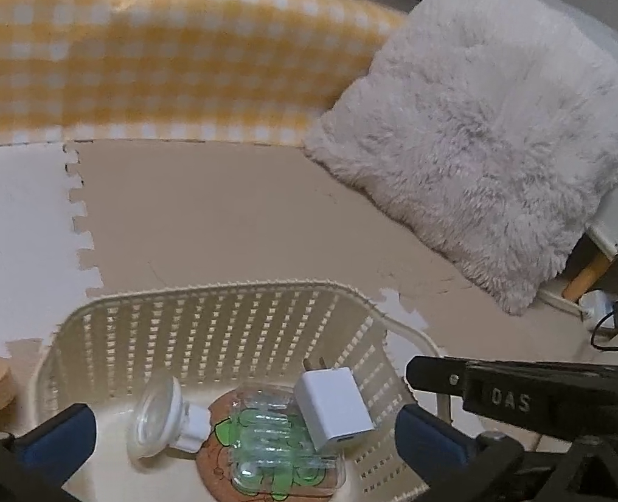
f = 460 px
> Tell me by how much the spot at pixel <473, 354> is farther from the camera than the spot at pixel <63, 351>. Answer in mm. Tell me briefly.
About 241 mm further away.
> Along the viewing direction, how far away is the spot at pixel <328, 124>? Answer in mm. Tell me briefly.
603 mm, roughly.
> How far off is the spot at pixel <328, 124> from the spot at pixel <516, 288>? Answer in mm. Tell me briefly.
About 324 mm apart.
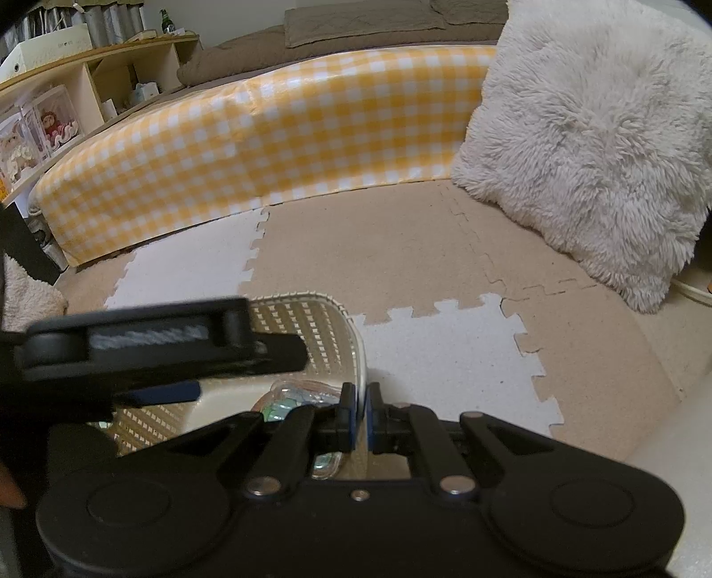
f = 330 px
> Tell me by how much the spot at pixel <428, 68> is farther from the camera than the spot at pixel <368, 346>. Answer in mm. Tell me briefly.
About 61 mm further away.
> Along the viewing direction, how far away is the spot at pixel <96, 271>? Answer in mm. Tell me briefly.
526 mm, roughly.
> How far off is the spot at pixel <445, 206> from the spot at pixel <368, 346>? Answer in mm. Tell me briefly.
About 261 mm apart.
